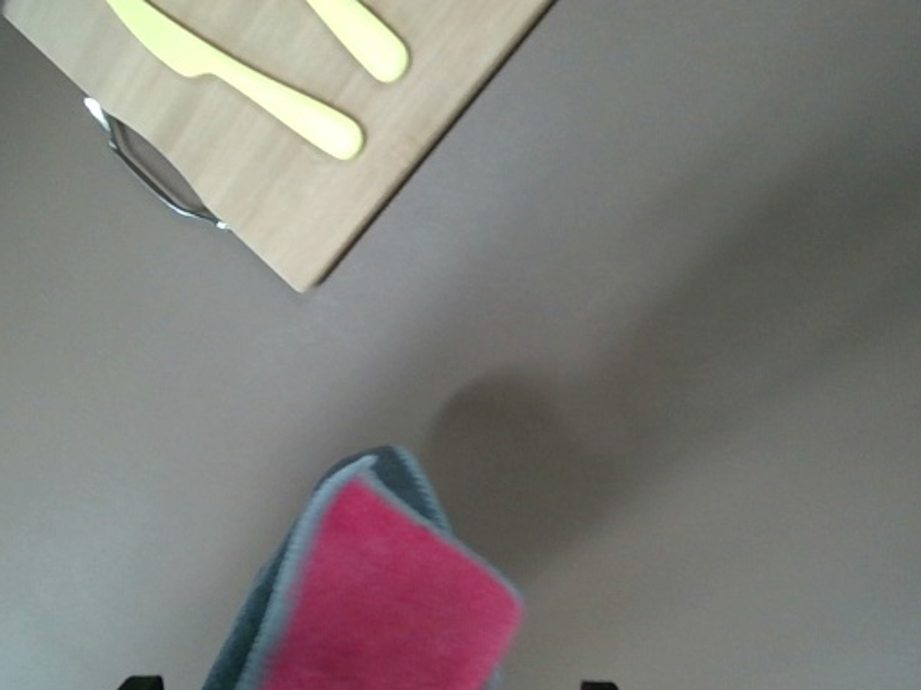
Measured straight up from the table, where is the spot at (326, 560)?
0.245 m
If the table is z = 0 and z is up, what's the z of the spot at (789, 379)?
0.000 m
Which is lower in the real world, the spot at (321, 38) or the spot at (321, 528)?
the spot at (321, 38)
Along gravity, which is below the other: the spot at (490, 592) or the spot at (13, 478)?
the spot at (13, 478)
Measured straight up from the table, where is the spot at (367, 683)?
0.266 m
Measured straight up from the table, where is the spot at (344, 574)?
0.246 m
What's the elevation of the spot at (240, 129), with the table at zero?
0.015 m
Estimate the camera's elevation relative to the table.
0.419 m
